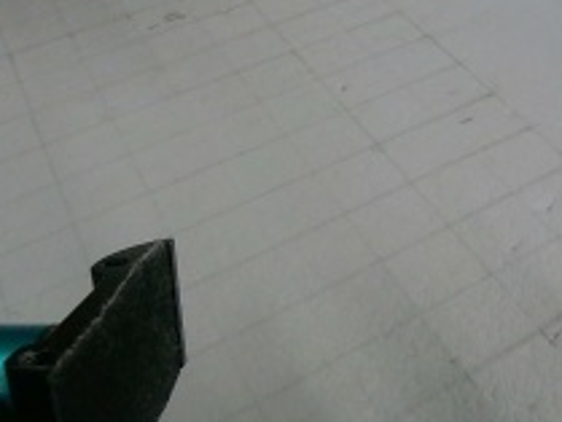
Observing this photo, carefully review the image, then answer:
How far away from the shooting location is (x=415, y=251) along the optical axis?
161 millimetres

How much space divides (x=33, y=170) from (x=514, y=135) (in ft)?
0.515

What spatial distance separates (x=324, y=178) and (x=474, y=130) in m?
0.053

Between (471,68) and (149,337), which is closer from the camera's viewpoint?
(149,337)

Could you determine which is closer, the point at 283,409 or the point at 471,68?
the point at 283,409

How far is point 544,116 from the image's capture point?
0.624 feet

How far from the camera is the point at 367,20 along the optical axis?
0.770 ft

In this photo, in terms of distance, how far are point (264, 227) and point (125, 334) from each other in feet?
0.309

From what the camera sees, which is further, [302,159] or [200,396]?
[302,159]

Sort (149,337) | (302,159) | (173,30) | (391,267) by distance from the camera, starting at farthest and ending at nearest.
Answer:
1. (173,30)
2. (302,159)
3. (391,267)
4. (149,337)

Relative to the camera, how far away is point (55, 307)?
163 millimetres

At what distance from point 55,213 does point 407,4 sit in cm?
15.7

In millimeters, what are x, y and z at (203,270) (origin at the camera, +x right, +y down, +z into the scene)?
(-21, 17, 166)

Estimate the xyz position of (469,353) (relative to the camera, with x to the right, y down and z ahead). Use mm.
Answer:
(47, 35, 140)

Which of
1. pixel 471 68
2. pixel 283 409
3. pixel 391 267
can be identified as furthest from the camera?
pixel 471 68

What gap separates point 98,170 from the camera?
19.5 cm

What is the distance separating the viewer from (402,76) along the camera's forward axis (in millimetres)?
211

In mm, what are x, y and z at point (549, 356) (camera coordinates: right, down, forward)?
(67, 36, 137)

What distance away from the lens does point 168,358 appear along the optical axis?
0.319 ft

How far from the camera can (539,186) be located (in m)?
0.172

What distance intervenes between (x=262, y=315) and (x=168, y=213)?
47mm

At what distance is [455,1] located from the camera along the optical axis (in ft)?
0.779

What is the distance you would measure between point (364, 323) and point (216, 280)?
0.043 meters
